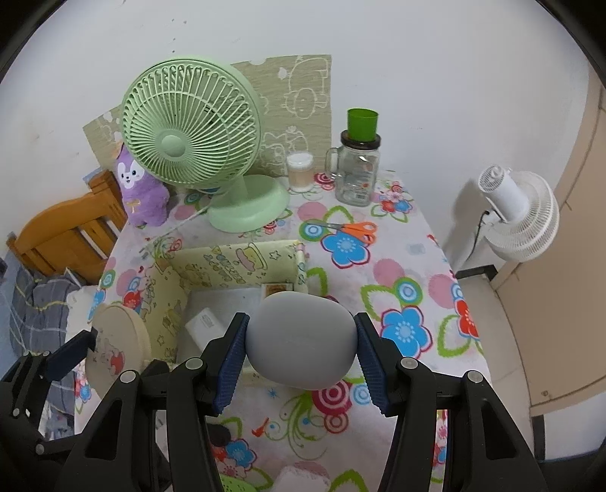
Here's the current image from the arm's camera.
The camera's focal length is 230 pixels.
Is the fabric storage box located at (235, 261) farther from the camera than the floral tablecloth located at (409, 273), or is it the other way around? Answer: floral tablecloth
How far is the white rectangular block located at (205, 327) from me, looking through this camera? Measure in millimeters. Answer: 281
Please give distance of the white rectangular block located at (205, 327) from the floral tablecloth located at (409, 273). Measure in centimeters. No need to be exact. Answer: 32
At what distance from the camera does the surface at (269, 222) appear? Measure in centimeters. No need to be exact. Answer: 44
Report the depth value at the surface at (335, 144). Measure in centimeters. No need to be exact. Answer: 49
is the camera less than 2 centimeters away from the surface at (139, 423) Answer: no
